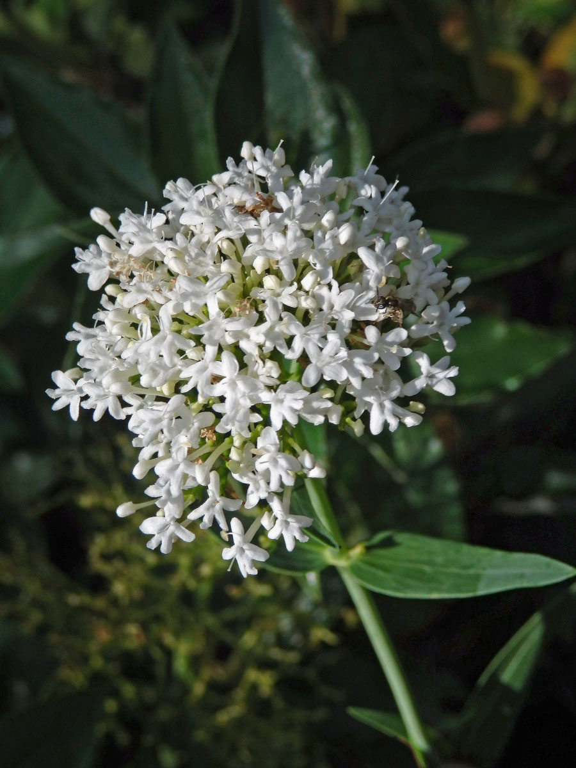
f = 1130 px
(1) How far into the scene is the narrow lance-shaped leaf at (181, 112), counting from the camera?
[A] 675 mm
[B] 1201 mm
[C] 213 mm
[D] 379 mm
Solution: [C] 213 mm
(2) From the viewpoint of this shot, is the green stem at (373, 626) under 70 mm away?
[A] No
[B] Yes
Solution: [A] No
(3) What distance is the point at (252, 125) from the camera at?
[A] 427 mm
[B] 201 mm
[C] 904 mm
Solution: [B] 201 mm
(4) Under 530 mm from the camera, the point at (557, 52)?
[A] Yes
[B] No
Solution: [A] Yes
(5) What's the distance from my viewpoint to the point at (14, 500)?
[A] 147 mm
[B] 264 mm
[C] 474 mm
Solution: [B] 264 mm
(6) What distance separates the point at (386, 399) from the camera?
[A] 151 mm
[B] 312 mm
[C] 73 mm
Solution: [A] 151 mm
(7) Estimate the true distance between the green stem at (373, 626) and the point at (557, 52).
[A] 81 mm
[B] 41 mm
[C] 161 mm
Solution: [C] 161 mm
